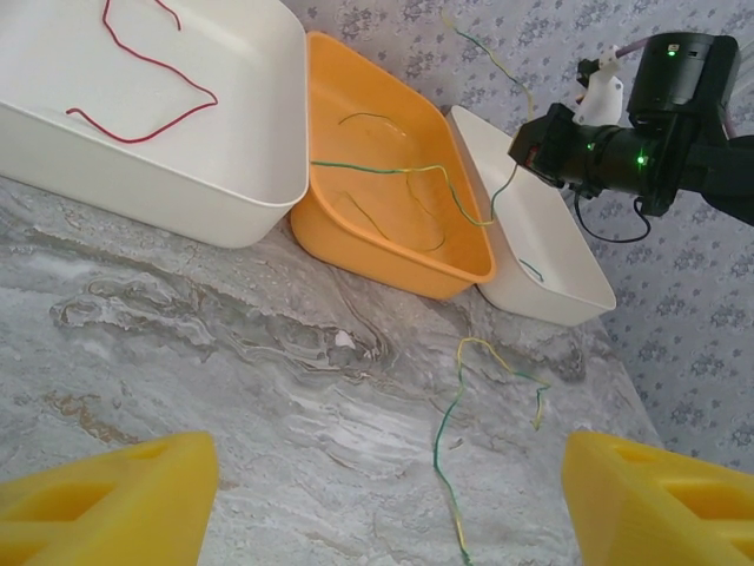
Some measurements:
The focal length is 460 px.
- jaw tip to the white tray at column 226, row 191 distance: 0.282 m
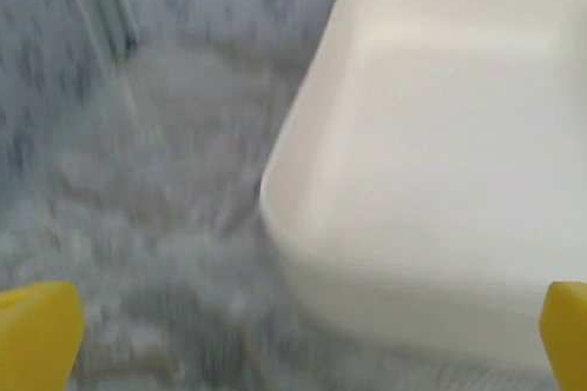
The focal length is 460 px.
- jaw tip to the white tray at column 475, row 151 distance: 0.290 m
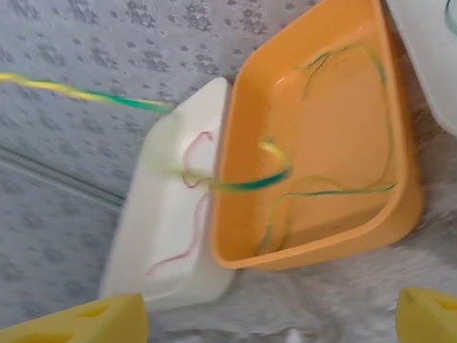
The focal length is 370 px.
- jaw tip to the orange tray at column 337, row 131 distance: 0.391 m
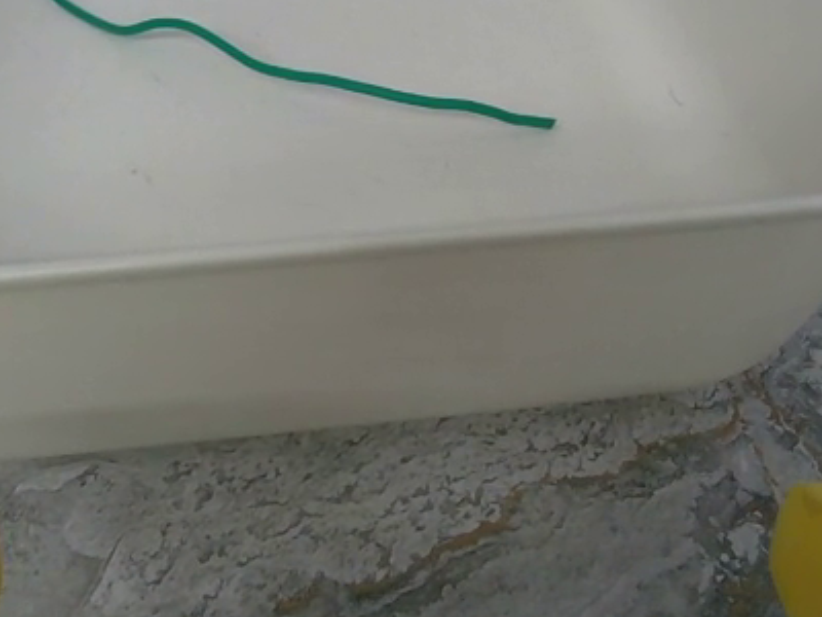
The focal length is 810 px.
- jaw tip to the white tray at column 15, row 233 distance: 0.149 m
